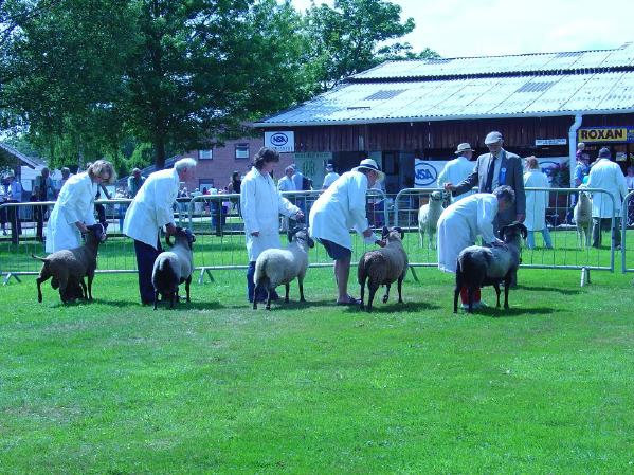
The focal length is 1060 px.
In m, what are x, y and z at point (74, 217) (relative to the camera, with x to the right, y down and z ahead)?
(-3.21, -0.27, 14.00)

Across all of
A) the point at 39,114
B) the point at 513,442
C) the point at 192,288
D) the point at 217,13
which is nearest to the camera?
the point at 513,442

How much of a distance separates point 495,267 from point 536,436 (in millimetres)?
5120

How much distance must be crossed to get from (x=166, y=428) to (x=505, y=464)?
2.35 m

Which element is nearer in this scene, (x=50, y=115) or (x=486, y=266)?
(x=486, y=266)

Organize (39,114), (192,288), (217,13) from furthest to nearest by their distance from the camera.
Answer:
(217,13) > (39,114) > (192,288)

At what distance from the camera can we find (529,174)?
2015 centimetres

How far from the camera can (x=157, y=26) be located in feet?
129

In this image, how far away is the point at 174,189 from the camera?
1320 cm

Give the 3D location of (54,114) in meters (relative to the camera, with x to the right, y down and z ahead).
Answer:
(-7.92, -3.70, 31.92)

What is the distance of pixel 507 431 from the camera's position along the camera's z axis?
270 inches

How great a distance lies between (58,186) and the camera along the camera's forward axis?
104 feet

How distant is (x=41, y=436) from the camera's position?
7.08 meters

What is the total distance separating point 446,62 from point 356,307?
112 feet

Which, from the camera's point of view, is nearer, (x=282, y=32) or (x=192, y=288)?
(x=192, y=288)

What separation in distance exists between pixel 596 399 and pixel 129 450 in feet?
10.9

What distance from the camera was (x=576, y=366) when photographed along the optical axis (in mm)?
8773

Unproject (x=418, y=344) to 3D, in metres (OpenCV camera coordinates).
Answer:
(0.96, 1.01, 9.95)

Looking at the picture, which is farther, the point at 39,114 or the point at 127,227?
the point at 39,114

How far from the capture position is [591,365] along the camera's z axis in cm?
879

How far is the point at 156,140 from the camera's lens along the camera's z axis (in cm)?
4141

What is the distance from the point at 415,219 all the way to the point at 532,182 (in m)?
3.04

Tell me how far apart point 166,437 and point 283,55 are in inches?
1420
